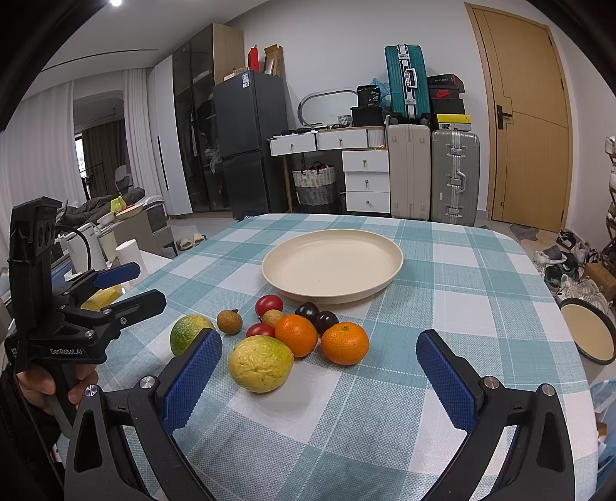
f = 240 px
### Calculate the distance from the spot at pixel (176, 252) to the spot at pixel (340, 347). Use feet. No need to be exact. Answer in JSON.
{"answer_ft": 6}

### Calculate the distance from the spot at pixel (140, 325) to the spot at pixel (500, 212). Use feet. No need to be exact. Answer in JSON.
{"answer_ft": 8}

### Calculate the distance from the spot at pixel (432, 200) to the spot at pixel (248, 153). Use feet. No need to be exact. Answer in JSON.
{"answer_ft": 5}

